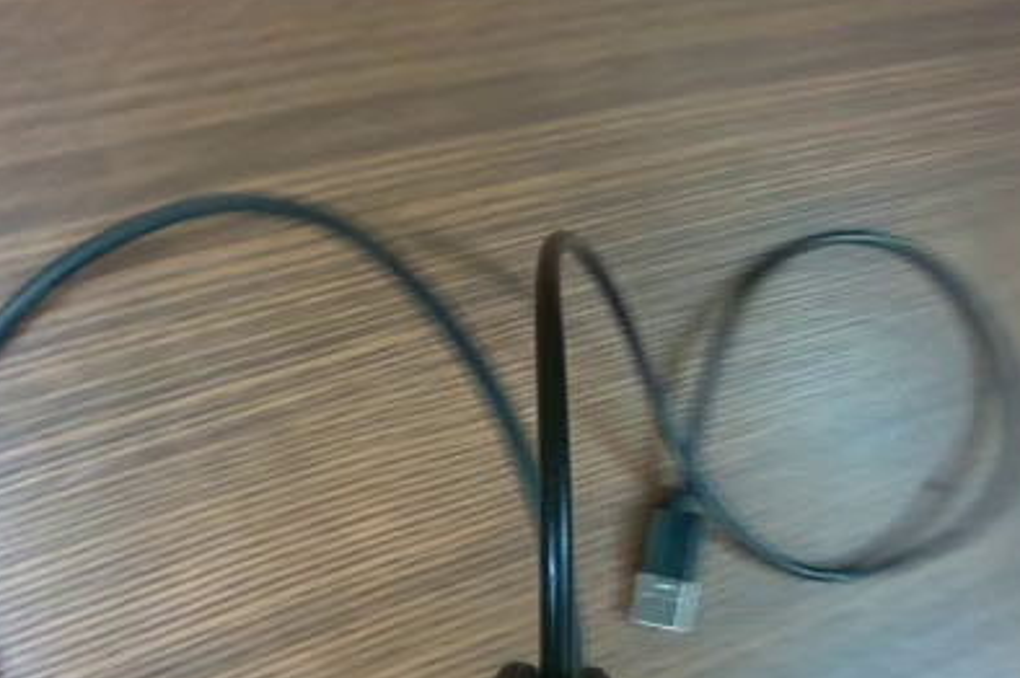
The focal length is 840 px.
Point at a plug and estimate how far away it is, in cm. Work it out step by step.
Position in the image: (666, 586)
Endpoints: (659, 628), (687, 491)
Apparent size = √((687 − 659)² + (628 − 491)²) = 140 px
Actual size ≈ 3.5 cm
Depth = focal length × actual size / apparent size = 840 × 3.5 / 140 = 21.0 cm
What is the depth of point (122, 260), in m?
0.176
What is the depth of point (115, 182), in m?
0.176
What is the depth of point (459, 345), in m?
0.197
